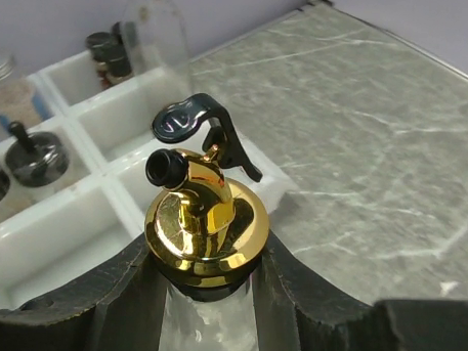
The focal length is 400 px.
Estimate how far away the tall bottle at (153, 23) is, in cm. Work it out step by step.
True span ≈ 6.6 cm
Edges: (120, 29), (182, 19)
Span in pixels = √((182 − 120)² + (29 − 19)²) = 63 px
Depth = focal length × true span ÷ span in pixels = 400 × 6.6 ÷ 63 = 41.9 cm
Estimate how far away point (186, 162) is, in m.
0.108
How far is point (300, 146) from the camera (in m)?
0.547
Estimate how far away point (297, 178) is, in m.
0.515
